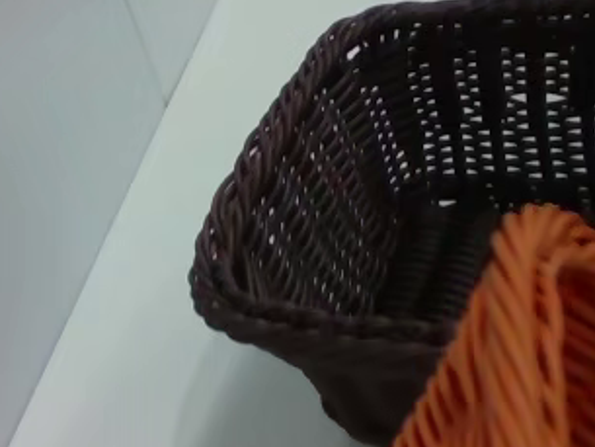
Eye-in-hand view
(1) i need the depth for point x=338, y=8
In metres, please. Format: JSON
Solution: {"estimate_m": 0.846}
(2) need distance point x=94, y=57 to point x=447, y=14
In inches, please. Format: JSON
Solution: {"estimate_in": 8.7}
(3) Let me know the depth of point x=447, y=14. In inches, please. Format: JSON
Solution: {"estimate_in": 23.3}
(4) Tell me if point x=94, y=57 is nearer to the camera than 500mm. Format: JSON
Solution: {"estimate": false}
